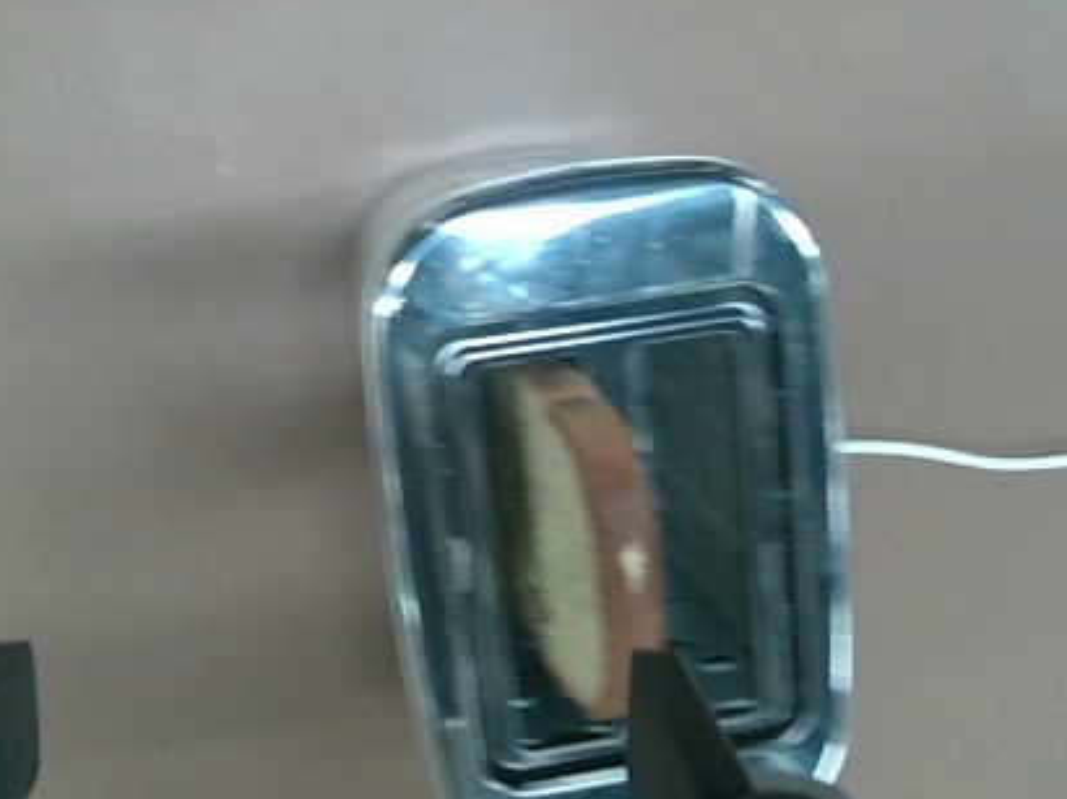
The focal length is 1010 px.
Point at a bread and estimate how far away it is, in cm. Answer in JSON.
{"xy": [586, 555], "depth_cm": 29.0}
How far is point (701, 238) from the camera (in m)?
0.32
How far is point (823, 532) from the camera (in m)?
0.35
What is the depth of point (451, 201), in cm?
32.3
